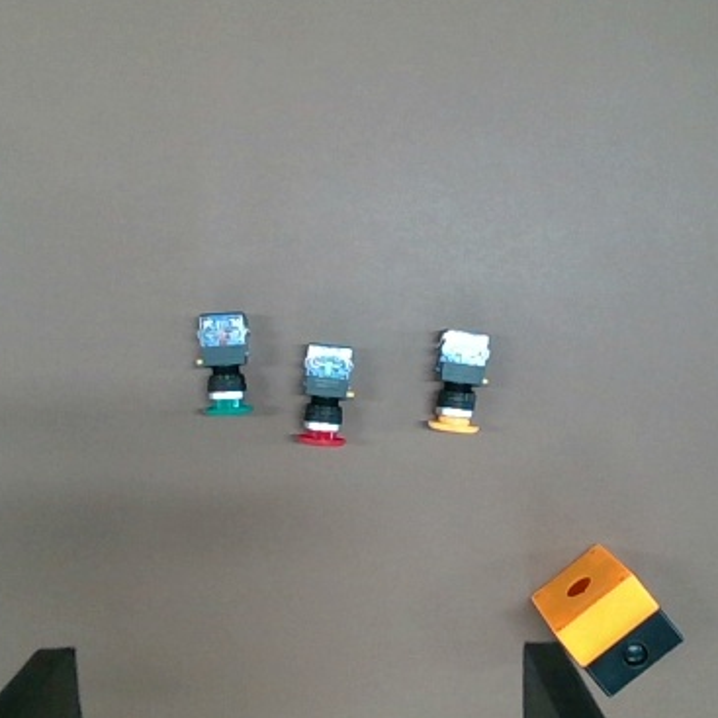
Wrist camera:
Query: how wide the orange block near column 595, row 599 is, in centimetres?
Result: roughly 7 centimetres
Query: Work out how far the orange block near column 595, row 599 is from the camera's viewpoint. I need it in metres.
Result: roughly 0.55 metres
